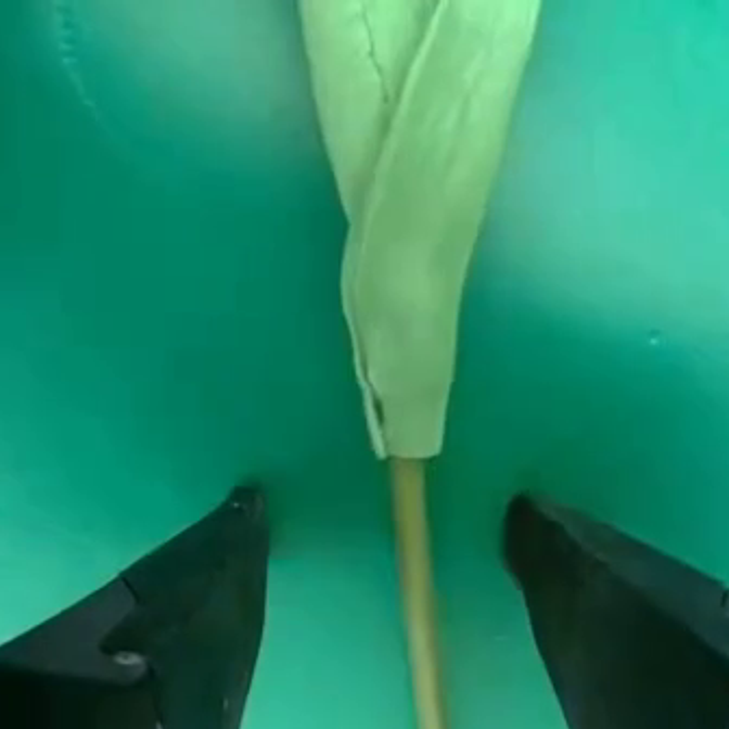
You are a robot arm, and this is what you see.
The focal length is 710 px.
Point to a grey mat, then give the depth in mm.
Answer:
There isn't a grey mat in this view.
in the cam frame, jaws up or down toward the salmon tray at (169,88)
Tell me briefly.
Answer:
I can't see the salmon tray here.
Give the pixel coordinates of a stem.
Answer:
(417,608)
